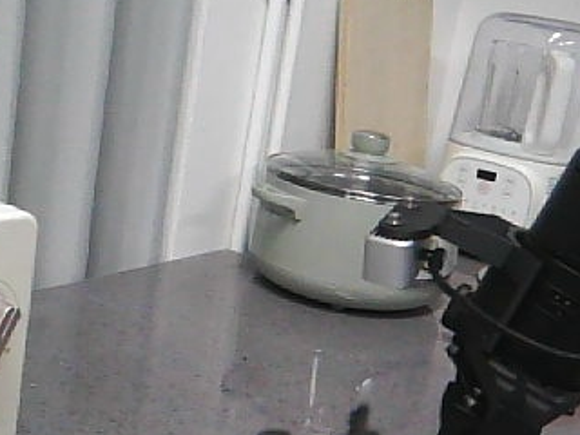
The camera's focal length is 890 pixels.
proximity winner pixel (22,421) vs pixel (415,38): Pixel (22,421)
farther one between pixel (31,135) and pixel (426,37): Pixel (426,37)
distance from camera to pixel (383,62): 1.29 metres
